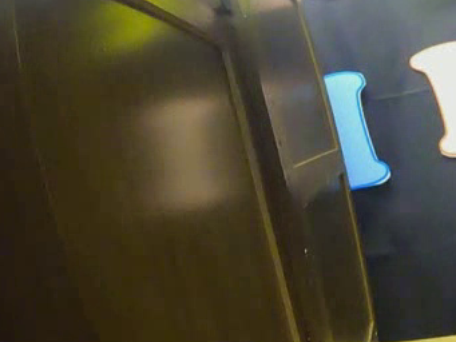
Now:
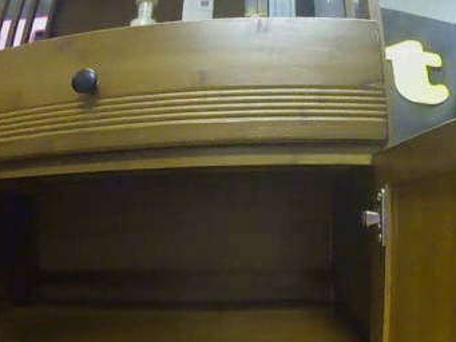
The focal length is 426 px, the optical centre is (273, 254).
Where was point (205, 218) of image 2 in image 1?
hidden
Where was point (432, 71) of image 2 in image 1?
out of view
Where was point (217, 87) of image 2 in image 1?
hidden
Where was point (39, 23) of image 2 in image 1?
hidden
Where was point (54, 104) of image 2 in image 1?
out of view
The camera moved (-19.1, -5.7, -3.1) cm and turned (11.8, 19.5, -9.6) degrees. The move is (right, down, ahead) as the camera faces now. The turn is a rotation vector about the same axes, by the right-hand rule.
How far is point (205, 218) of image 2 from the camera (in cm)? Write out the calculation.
In image 1: hidden, so can't triangulate
Depth by eye ≈ 82.0 cm
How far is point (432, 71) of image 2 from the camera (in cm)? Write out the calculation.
In image 1: out of view, so can't triangulate
Depth by eye ≈ 112.6 cm
